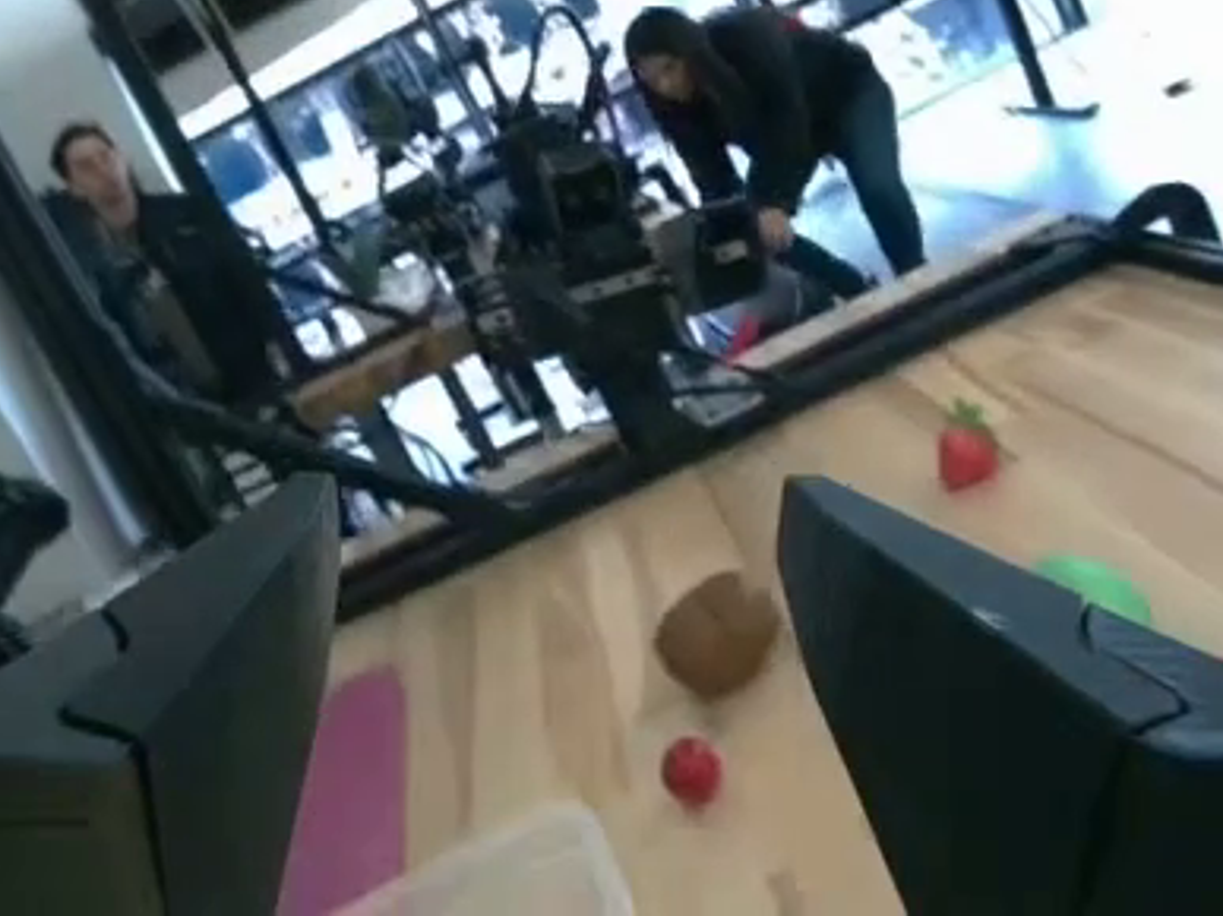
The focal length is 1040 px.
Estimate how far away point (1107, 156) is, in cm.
362.4
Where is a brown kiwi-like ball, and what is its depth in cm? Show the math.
Pixel: (722, 626)
Endpoints: (676, 679), (763, 591)
Span in the image = sqrt((763 - 676)^2 + (679 - 591)^2) = 124 px
Physical span ≈ 6.4 cm
Depth = focal length * physical span / span in the image = 1040 * 6.4 / 124 = 53.7 cm
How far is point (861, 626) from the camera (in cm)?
9.0
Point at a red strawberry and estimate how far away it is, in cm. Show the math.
Pixel: (968, 446)
Endpoints: (968, 402), (968, 484)
Span in the image = 484 - 402 = 82 px
Physical span ≈ 4.9 cm
Depth = focal length * physical span / span in the image = 1040 * 4.9 / 82 = 62.1 cm
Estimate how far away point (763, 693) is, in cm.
51.3
